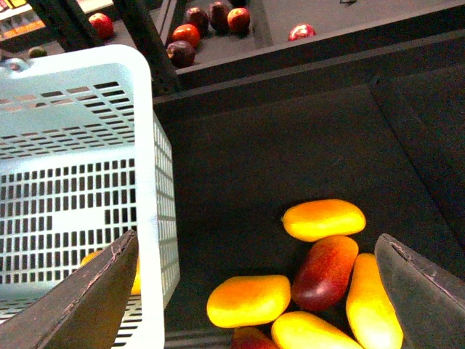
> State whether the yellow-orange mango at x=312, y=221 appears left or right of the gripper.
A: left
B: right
B
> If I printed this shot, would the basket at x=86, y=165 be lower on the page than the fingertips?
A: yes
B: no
B
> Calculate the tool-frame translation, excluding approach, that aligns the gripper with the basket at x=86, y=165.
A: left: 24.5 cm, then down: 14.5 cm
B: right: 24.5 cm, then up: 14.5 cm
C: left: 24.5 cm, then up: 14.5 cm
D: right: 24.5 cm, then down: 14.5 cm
A
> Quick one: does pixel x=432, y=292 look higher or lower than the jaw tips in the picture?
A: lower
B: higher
A
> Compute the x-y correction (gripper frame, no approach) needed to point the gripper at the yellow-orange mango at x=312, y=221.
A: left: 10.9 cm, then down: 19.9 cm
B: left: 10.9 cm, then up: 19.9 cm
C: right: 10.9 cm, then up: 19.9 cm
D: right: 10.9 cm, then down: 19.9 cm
D
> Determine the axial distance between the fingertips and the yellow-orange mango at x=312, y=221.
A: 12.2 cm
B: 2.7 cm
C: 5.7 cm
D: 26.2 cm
D
